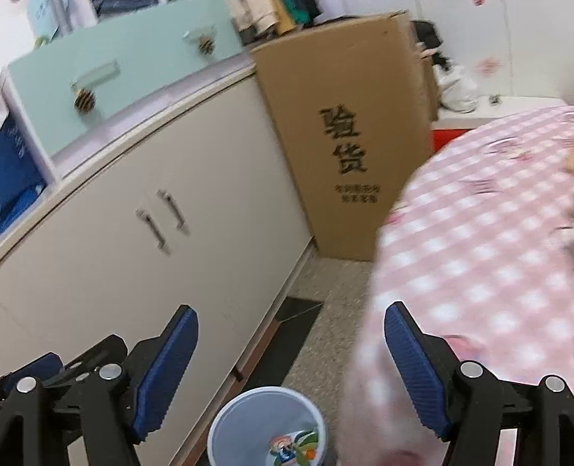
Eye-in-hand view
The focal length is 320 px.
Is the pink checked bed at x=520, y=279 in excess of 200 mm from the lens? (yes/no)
no
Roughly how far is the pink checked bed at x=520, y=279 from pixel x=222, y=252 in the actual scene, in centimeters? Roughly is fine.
76
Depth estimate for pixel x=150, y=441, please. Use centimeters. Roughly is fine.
62
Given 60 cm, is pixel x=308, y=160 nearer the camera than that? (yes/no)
no
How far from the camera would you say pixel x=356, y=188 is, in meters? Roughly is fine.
0.99
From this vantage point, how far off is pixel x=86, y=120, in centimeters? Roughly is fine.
57
